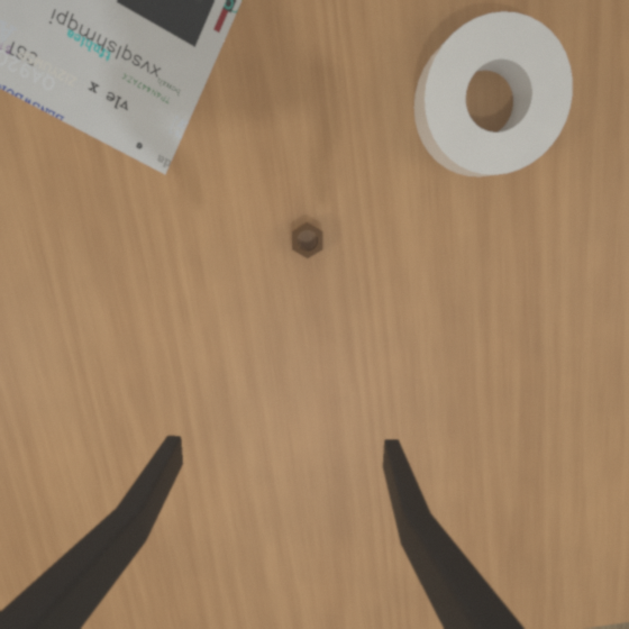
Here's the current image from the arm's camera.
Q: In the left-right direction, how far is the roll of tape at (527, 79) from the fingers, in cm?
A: 10.9 centimetres right, roughly.
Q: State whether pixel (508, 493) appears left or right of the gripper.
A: It's right for pixel (508, 493).
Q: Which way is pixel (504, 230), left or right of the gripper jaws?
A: Going by the photo, right.
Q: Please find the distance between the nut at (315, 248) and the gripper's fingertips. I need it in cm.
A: The gap is 13.6 centimetres.
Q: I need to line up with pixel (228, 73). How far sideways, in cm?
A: Maybe 3.4 centimetres left.
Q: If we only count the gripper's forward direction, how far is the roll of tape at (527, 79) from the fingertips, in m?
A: 0.130 metres or so.
